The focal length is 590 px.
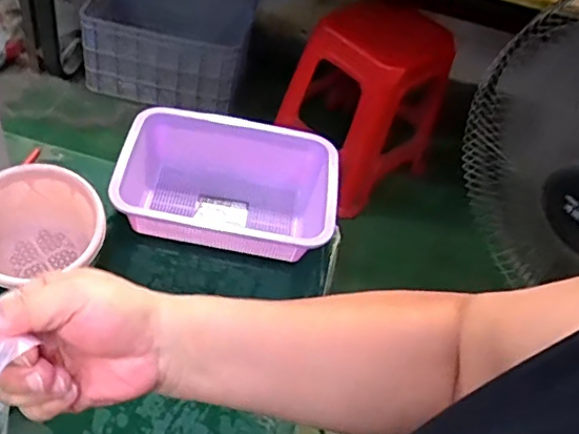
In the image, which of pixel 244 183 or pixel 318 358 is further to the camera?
pixel 244 183

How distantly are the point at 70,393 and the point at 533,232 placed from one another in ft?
1.94

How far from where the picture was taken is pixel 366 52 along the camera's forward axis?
1.46 m

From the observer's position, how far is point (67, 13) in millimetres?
1686

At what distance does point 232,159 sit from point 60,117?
1250 millimetres

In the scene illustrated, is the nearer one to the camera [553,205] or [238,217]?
[553,205]

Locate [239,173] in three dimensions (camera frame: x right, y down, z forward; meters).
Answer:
(-0.069, -0.057, 0.796)

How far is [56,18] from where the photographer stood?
66.84 inches

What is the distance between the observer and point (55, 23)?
1.71m

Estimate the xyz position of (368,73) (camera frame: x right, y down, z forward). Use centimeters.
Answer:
(18.0, -34.1, 147.6)

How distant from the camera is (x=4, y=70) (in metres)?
1.88

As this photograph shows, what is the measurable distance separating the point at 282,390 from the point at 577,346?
0.15 meters

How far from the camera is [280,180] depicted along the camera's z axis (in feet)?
2.63

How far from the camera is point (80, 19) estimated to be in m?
1.71

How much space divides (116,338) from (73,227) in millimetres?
423

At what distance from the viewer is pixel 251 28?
207.0 cm

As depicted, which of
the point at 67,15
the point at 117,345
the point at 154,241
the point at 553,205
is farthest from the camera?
the point at 67,15

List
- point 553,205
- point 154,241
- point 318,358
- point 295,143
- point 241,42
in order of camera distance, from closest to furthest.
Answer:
point 318,358 < point 553,205 < point 154,241 < point 295,143 < point 241,42

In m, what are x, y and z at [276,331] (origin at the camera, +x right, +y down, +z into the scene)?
(-0.008, 0.066, 0.341)

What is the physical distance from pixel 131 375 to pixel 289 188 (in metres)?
0.52

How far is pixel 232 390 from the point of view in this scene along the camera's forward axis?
0.33 metres

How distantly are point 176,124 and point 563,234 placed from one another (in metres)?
0.46

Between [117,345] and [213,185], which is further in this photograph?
[213,185]
